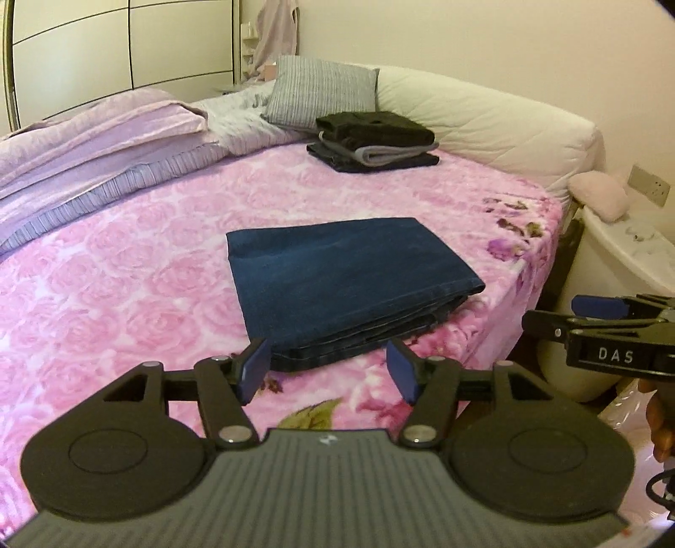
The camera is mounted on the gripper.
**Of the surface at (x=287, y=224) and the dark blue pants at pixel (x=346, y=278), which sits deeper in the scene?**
the surface at (x=287, y=224)

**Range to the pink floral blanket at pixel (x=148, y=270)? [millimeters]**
456 millimeters

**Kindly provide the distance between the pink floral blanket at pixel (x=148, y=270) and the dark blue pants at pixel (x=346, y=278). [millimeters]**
323 millimeters

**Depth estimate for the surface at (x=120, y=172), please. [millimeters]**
624 millimeters

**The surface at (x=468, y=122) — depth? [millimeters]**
853 millimeters

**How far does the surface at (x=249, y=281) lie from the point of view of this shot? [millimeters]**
396 millimeters

